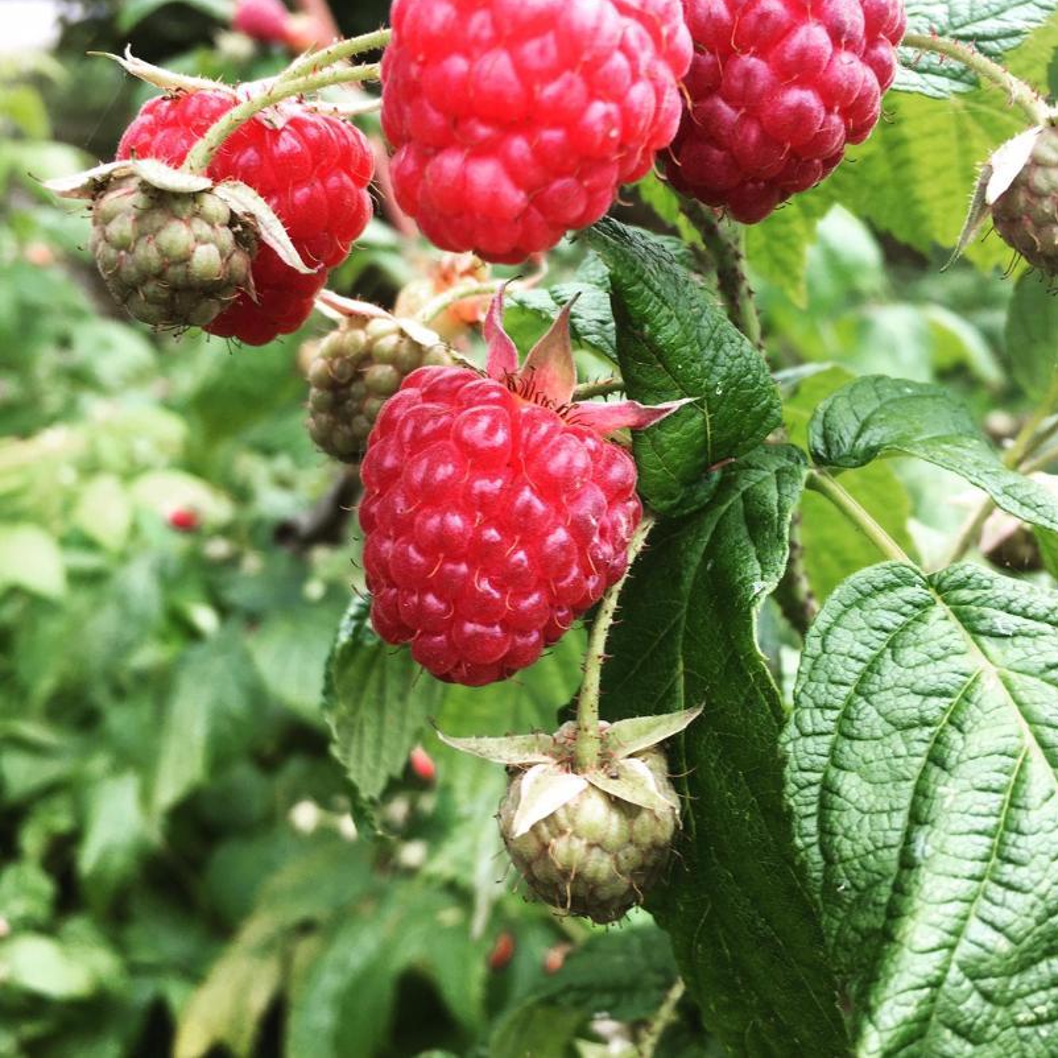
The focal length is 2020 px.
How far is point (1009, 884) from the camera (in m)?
0.13
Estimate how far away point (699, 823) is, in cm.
14.2
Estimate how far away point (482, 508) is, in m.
0.14
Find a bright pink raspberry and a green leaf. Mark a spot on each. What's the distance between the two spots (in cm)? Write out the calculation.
Bright pink raspberry: pixel (494, 508), depth ≈ 13.9 cm
Green leaf: pixel (730, 764), depth ≈ 14.0 cm
Gap across the image ≈ 2.4 cm
Depth gap = 14.0 − 13.9 = 0.1 cm
Distance = √(gap across the image² + depth gap²) = √(2.4² + 0.1²) = 2.4 cm
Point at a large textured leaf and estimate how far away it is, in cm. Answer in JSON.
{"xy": [972, 459], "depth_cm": 15.1}
